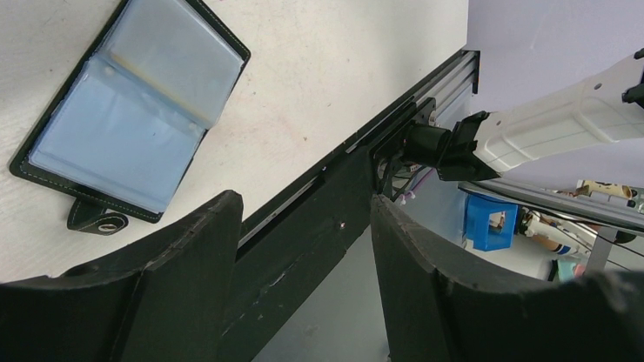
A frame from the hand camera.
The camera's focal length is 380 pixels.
Is the stitched black cover at x=23, y=170 located at a straight-line distance greater than 0.092 m from the gripper's fingertips?
Answer: Yes
Hey, the place where the card holder at x=108, y=149 is: how would the stitched black cover at x=23, y=170 have to move to get there, in the camera's left/right, up/down and forward/back?
Answer: Right 0.032 m, up 0.013 m, forward 0.030 m
